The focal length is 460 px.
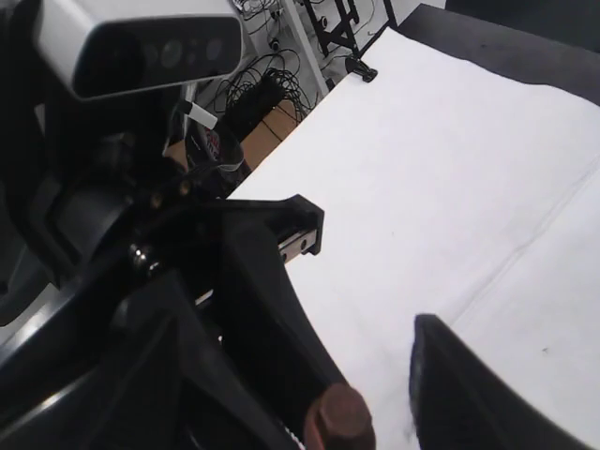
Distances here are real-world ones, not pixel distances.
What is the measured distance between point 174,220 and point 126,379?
77 mm

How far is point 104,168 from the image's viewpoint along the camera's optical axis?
163mm

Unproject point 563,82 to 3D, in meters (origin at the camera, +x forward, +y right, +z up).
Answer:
(0.507, 0.282, 0.133)

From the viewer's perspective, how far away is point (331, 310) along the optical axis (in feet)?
1.53

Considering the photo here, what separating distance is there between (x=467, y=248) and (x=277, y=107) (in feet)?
4.81

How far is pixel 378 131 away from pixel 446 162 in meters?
0.11

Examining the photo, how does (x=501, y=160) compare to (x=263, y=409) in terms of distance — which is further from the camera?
(x=501, y=160)

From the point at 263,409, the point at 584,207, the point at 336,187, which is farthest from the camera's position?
the point at 336,187

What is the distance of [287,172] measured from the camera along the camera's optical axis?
0.64 metres

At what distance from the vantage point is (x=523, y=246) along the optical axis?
16.24 inches

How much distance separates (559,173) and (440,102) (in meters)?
0.18

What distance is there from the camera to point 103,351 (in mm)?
135

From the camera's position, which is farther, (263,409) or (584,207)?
(584,207)

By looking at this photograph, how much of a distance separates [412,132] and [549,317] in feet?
0.89

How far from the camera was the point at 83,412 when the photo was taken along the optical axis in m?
0.08

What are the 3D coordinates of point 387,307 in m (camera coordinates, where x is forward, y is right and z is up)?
(0.438, 0.080, -0.094)

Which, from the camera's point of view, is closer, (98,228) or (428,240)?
(98,228)

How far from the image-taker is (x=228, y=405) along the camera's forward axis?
0.12 metres

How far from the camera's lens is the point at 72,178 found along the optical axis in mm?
160

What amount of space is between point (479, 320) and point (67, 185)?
1.110 feet

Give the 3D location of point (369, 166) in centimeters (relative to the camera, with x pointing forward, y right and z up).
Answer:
(56.6, 8.3, 4.8)

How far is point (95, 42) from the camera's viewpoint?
124mm

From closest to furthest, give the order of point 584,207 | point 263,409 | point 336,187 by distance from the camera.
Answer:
point 263,409 → point 584,207 → point 336,187
